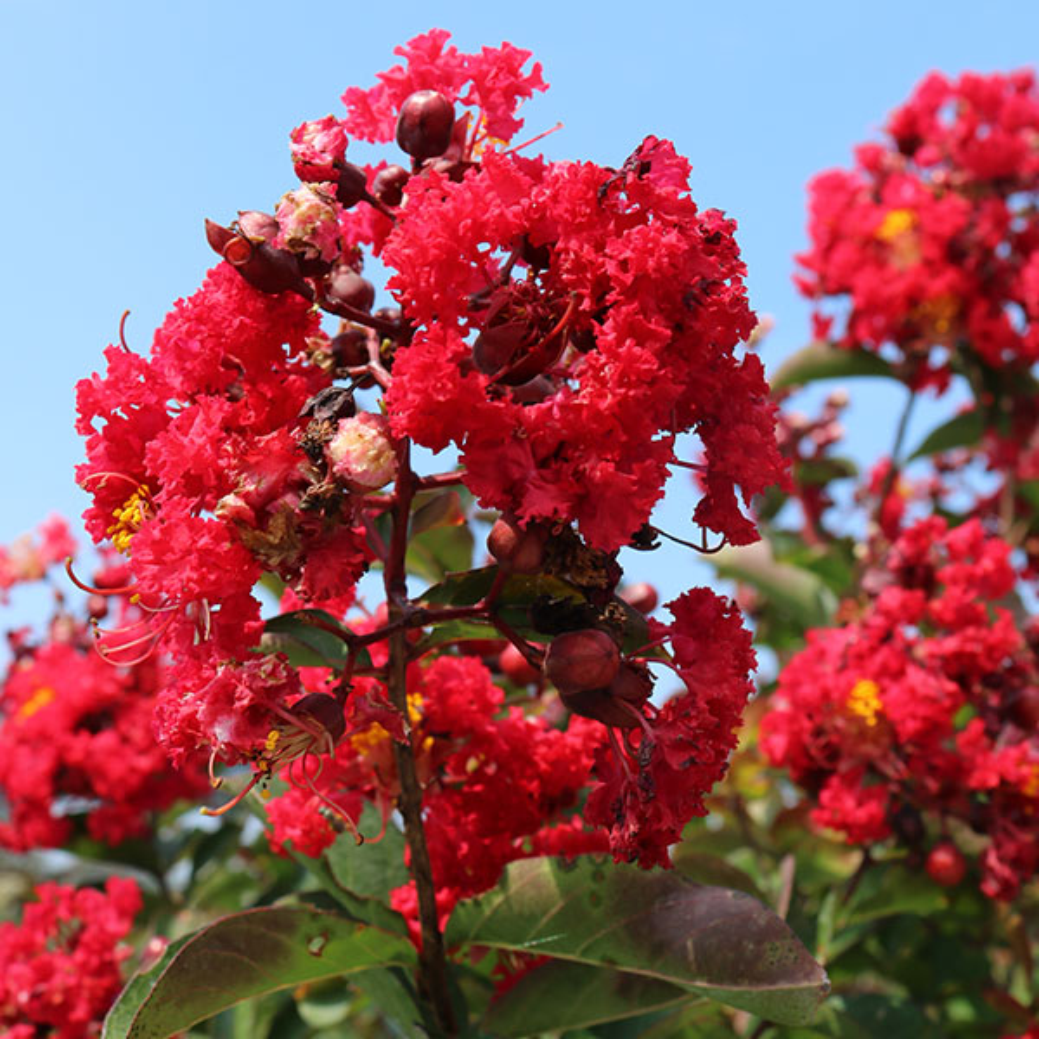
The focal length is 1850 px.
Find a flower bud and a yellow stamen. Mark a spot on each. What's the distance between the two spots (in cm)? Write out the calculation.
Flower bud: pixel (267, 267), depth ≈ 23.9 cm
Yellow stamen: pixel (130, 518), depth ≈ 24.7 cm
Offset across the image ≈ 3.8 cm
Depth offset = 24.7 − 23.9 = 0.8 cm
Distance = √(offset across the image² + depth offset²) = √(3.8² + 0.8²) = 3.9 cm
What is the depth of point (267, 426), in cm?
24.3
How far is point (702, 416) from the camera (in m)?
0.24
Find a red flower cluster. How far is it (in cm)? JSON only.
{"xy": [473, 371], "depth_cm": 22.9}
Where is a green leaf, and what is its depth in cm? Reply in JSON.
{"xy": [648, 934], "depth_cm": 25.6}
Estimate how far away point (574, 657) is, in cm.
23.0
